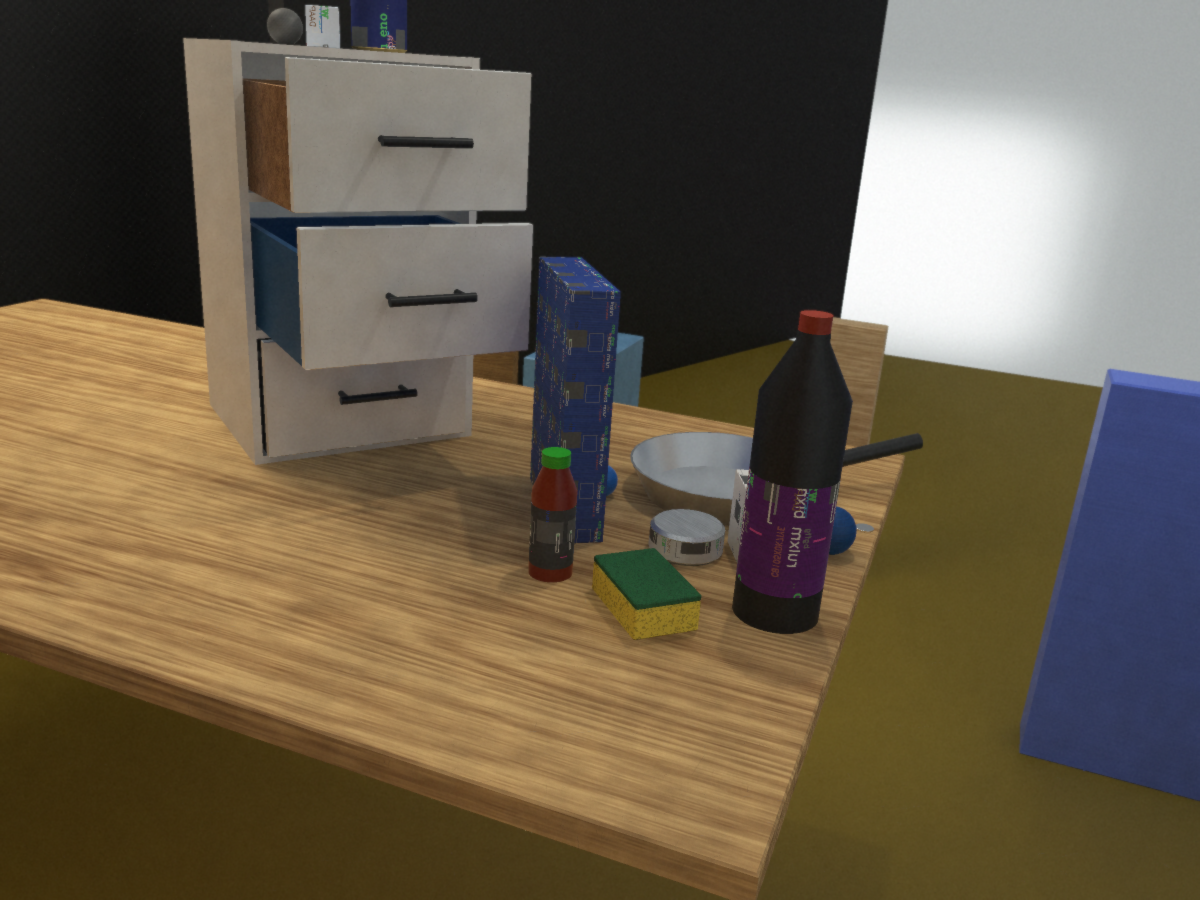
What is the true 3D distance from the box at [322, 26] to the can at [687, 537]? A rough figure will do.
75 cm
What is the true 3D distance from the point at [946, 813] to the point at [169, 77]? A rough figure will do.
269 cm
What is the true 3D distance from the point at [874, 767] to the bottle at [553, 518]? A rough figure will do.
139 cm
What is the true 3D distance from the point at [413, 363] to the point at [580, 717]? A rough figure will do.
67 cm
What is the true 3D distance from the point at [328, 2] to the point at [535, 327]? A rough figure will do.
189 cm
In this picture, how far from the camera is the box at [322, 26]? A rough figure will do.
123 cm
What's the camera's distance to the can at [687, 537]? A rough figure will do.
112 cm
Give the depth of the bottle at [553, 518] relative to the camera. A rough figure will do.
105 cm
